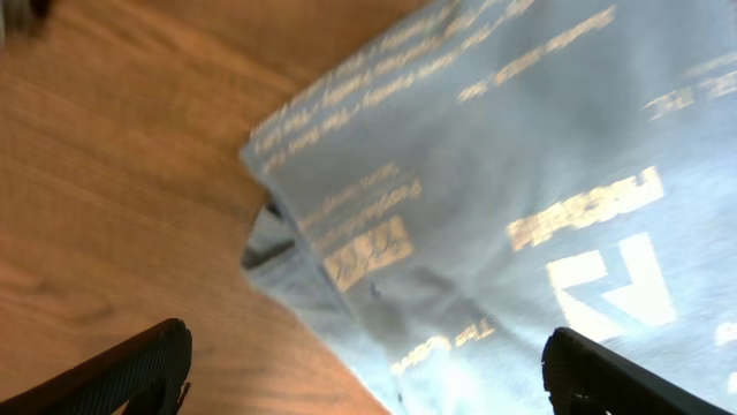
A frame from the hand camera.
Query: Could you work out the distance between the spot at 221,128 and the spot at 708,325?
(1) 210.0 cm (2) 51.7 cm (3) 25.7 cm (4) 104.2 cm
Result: (3) 25.7 cm
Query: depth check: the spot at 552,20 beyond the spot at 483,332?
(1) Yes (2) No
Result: (2) No
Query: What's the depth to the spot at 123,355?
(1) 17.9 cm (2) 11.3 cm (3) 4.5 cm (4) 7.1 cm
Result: (4) 7.1 cm
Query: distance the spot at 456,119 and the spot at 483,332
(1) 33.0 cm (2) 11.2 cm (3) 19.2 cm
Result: (2) 11.2 cm
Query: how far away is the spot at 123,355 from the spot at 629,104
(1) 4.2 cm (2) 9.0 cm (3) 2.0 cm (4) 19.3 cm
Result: (4) 19.3 cm
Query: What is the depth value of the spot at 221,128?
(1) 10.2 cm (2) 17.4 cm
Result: (2) 17.4 cm
